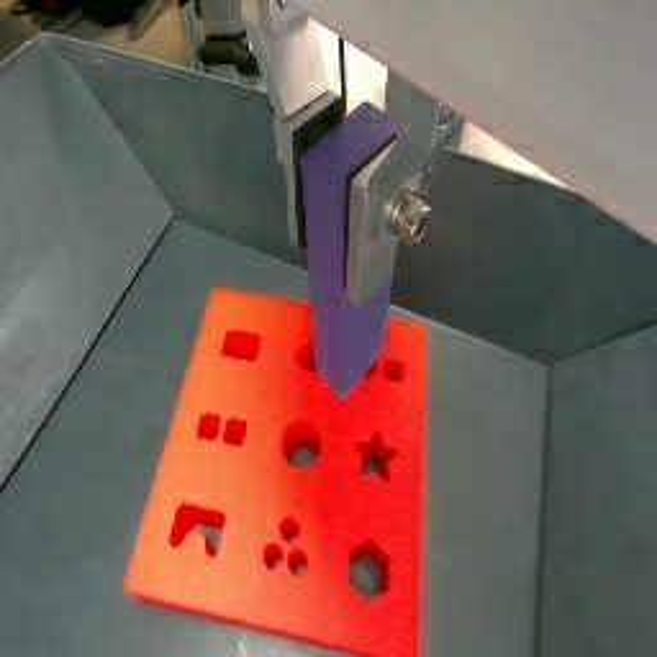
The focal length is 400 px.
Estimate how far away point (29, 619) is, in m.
0.342
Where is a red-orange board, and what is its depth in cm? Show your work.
Pixel: (278, 504)
Endpoints: (165, 448), (423, 494)
Span in the image = √((423 − 165)² + (494 − 448)²) = 262 px
Real span ≈ 22.7 cm
Depth = focal length × real span ÷ span in the image = 400 × 22.7 ÷ 262 = 34.7 cm
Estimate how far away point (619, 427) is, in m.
0.359
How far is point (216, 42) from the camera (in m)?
0.489
